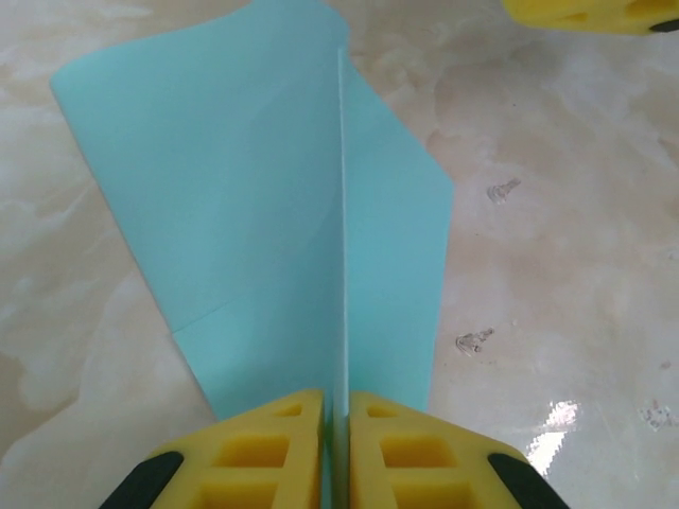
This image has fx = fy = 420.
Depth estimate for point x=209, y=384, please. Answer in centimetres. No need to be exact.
11

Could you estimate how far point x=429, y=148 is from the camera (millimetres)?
144

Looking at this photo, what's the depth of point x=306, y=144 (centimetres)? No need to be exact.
14

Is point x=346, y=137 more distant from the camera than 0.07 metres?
Yes.

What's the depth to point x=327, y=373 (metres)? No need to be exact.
0.11

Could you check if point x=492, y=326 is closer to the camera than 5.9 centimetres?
No.

